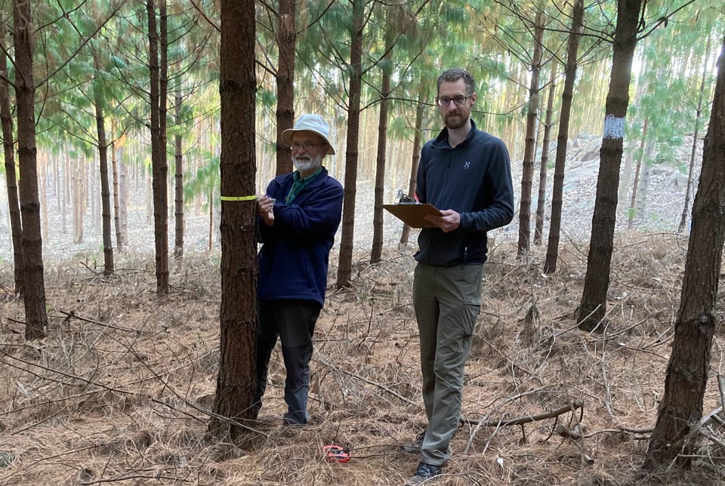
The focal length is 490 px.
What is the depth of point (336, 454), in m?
2.510
